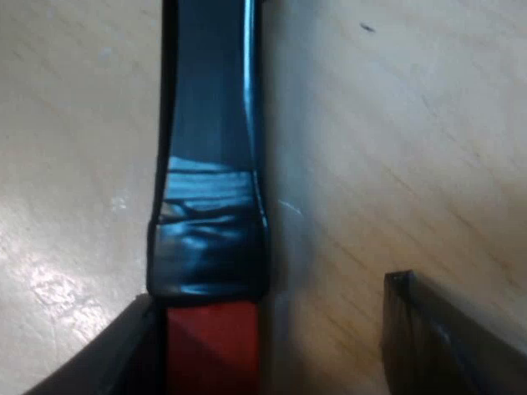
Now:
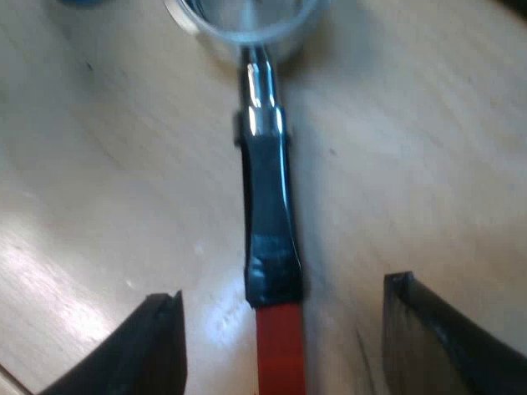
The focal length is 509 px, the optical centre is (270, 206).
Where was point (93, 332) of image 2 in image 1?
out of view
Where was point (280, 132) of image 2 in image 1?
out of view
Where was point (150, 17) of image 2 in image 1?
out of view
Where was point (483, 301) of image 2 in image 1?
out of view
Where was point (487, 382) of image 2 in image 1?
on the gripper
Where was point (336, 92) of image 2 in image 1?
out of view
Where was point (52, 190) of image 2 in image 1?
out of view
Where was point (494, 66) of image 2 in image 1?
out of view
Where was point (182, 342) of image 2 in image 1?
on the gripper
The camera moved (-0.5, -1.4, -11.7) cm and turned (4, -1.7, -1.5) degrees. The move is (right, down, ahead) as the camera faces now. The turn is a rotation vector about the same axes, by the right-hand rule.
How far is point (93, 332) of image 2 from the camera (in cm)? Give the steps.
Match in image 1: out of view, so can't triangulate
Estimated depth ≈ 24.0 cm
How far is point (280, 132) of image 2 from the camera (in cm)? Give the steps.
Match in image 1: out of view, so can't triangulate
Estimated depth ≈ 21.7 cm
